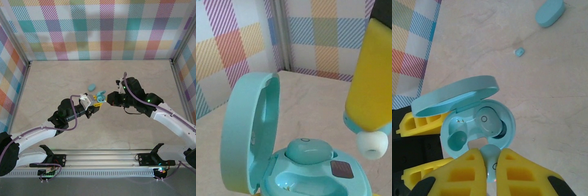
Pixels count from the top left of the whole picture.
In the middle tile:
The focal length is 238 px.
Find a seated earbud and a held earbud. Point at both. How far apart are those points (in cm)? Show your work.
Seated earbud: pixel (306, 151), depth ≈ 9.9 cm
Held earbud: pixel (373, 143), depth ≈ 9.1 cm
Gap across the image ≈ 2.6 cm
Depth gap = 9.9 - 9.1 = 0.8 cm
Total distance = √(gap across the image² + depth gap²) = √(2.6² + 0.8²) = 2.7 cm
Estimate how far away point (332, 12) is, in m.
0.708
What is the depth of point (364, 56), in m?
0.085
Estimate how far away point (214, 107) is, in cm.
66.6
